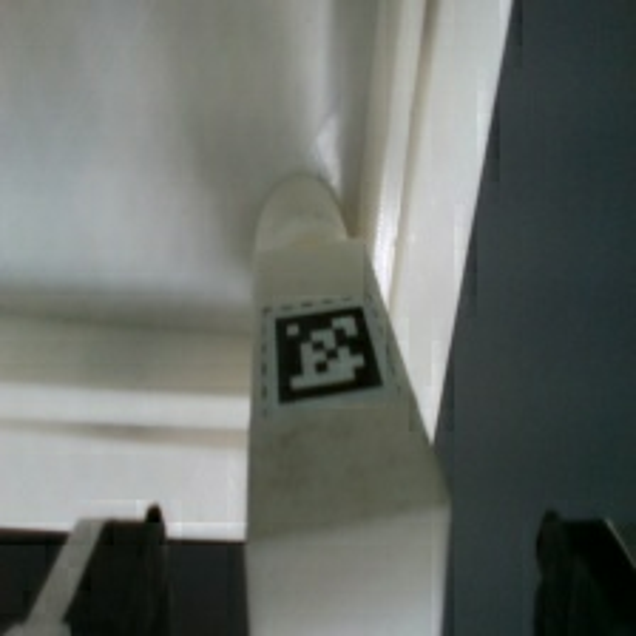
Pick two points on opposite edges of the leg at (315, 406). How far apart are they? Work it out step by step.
True size ≈ 3.1 cm
Edges: (251, 406), (415, 406)
Size in the image = 415 - 251 = 164 px
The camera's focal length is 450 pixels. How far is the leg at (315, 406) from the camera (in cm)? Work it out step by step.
Distance from the camera = focal length × true size / size in the image = 450 × 3.1 / 164 = 8.5 cm
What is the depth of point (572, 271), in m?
0.182
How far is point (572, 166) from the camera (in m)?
0.171
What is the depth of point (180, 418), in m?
0.144
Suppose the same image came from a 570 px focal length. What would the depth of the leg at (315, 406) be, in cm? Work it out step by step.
Distance from the camera = focal length × true size / size in the image = 570 × 3.1 / 164 = 10.8 cm
